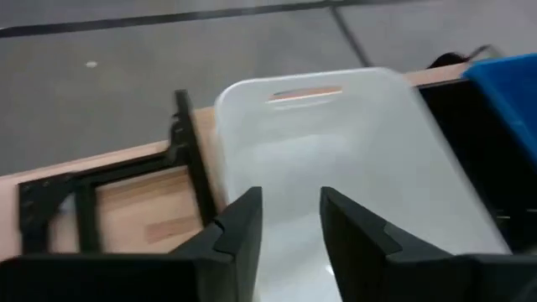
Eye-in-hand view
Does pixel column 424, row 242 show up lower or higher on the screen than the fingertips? Lower.
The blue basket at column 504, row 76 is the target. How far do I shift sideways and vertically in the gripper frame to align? 264 mm right, then 33 mm up.
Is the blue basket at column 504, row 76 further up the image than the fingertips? Yes.
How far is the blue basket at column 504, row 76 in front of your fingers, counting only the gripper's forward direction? Roughly 232 mm.
